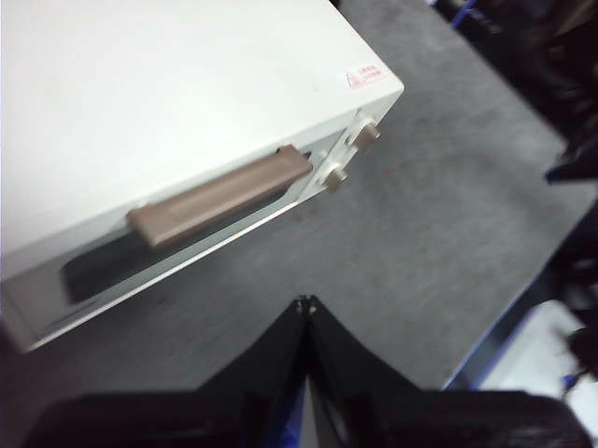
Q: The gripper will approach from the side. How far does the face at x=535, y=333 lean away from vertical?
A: 90 degrees
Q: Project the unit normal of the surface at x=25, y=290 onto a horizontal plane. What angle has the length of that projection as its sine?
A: 87 degrees
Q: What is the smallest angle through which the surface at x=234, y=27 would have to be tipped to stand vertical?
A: 89 degrees
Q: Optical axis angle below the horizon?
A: 54 degrees
